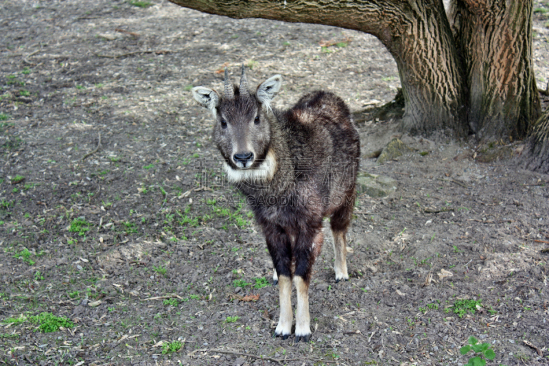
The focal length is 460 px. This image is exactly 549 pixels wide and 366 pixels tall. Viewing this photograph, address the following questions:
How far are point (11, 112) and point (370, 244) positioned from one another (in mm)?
7359

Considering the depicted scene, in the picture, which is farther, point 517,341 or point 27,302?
point 27,302

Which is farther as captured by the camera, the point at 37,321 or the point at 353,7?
the point at 353,7

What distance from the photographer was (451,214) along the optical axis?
6.30 meters

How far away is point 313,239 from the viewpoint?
4715mm

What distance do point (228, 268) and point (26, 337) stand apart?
2304mm

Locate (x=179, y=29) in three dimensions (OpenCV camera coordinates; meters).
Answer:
(-2.52, -4.08, 12.14)

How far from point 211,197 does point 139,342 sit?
2851 mm

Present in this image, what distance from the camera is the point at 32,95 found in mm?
9516

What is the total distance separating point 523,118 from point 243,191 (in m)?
4.77

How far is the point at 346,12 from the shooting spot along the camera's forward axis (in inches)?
256

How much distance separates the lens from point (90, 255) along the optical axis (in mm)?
5926

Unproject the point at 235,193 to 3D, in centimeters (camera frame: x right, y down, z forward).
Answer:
(-61, 17, 718)

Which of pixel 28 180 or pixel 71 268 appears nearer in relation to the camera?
pixel 71 268

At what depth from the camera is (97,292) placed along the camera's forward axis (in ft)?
17.4

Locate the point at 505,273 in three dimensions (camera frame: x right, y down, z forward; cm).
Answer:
(258, 101, 511)

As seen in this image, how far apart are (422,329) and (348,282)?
112 cm

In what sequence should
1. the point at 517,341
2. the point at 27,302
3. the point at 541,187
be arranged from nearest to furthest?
the point at 517,341 < the point at 27,302 < the point at 541,187

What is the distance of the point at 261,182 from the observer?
468 centimetres

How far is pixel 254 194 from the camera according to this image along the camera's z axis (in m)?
4.75

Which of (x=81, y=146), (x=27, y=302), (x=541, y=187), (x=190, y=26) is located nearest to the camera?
(x=27, y=302)

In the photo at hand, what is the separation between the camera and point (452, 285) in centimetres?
510

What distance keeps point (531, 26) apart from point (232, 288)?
5.64m
